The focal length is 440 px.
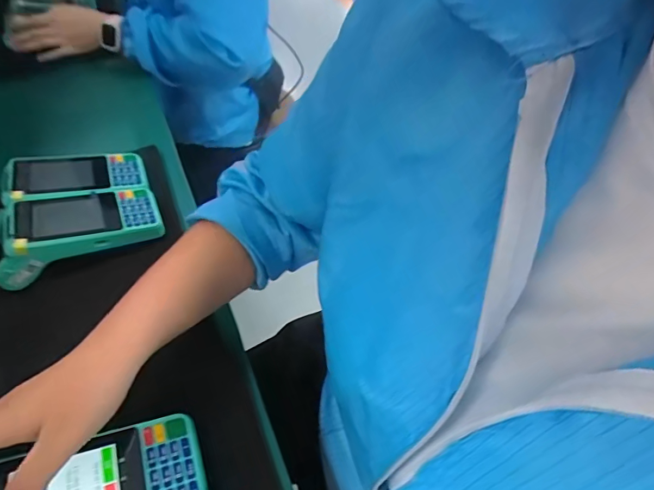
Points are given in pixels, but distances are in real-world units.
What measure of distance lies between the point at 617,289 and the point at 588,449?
5.7 cm

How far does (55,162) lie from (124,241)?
0.557ft

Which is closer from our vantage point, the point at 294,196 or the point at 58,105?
the point at 294,196

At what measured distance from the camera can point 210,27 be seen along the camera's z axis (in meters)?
0.806

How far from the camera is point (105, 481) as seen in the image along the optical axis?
301 mm

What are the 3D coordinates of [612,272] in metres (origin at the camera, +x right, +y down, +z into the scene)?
(0.100, 0.010, 0.158)

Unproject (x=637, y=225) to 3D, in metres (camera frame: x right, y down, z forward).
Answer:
(0.104, -0.007, 0.151)

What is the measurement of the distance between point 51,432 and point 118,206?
0.289 meters

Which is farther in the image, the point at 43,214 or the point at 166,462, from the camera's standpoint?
the point at 43,214

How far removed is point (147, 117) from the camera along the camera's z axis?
117.4 centimetres

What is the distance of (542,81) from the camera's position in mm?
156

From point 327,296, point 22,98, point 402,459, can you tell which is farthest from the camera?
point 22,98

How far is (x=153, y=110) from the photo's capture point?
1141 mm

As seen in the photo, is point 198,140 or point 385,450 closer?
point 385,450

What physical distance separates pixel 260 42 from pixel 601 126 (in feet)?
3.044

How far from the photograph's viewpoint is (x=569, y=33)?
0.157m

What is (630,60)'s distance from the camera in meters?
0.151

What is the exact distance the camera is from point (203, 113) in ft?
3.440

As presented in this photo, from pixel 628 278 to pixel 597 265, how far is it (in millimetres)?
11

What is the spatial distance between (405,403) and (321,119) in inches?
7.77

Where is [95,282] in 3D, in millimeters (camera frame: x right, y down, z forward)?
(-276, 45, 506)

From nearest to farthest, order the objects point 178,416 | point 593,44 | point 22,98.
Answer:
point 593,44, point 178,416, point 22,98

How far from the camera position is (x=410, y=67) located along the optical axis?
21.7 centimetres
